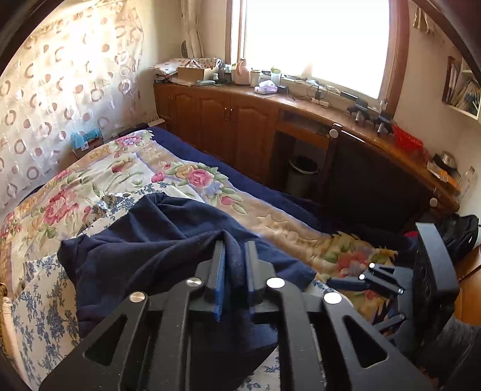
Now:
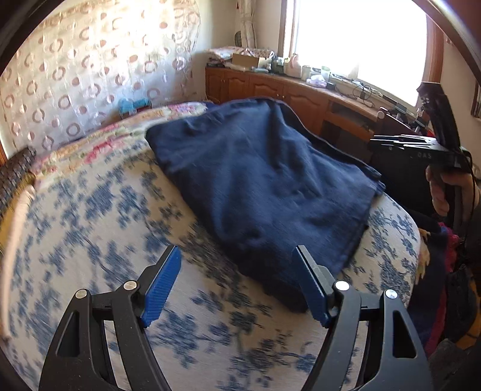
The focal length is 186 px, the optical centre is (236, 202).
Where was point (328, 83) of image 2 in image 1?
[279, 86]
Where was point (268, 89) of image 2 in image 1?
[215, 103]
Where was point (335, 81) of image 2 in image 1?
[287, 83]
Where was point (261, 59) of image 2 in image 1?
[206, 70]
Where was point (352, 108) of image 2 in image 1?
[306, 115]
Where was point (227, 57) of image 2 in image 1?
[172, 72]
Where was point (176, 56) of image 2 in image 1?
[121, 79]
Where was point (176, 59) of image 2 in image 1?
[121, 82]
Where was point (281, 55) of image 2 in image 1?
[228, 61]
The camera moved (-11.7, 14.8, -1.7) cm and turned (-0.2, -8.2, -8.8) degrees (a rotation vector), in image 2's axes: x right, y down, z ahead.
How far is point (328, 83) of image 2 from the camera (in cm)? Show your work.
In image 1: (279, 86)
Lens distortion: too large to triangulate
Depth ≈ 109.1 cm
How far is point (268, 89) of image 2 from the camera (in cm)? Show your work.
In image 1: (215, 103)
Lens distortion: too large to triangulate
Depth ≈ 128.4 cm
